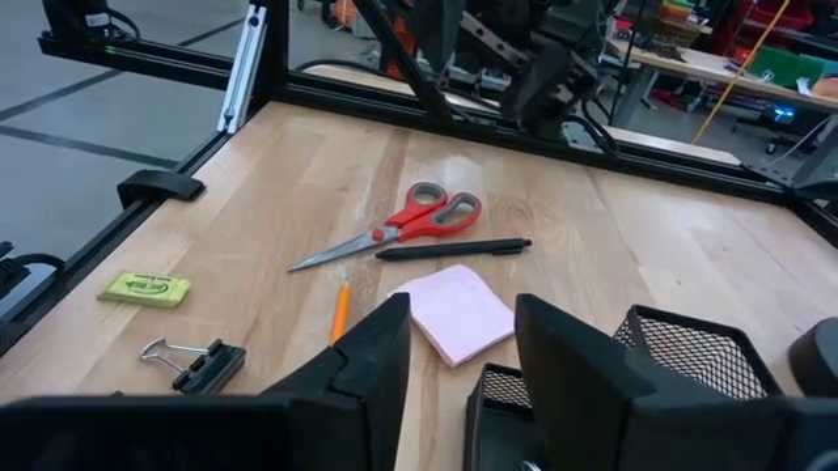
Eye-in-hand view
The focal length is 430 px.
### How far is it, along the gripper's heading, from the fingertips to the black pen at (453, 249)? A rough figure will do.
23 centimetres.

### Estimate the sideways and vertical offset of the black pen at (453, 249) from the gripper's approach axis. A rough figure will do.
Right 2 centimetres, then down 8 centimetres.

